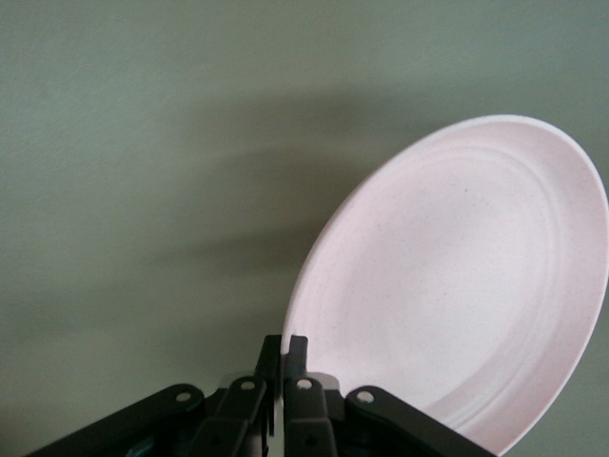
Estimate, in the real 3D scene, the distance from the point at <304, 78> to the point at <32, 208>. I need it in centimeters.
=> 19.3 cm
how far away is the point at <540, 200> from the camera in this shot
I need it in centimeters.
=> 17.9 cm
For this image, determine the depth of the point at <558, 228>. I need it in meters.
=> 0.187 m
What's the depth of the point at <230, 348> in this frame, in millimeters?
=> 293 mm
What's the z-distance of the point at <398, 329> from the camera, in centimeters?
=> 18.8 cm
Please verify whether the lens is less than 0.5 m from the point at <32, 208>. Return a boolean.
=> true
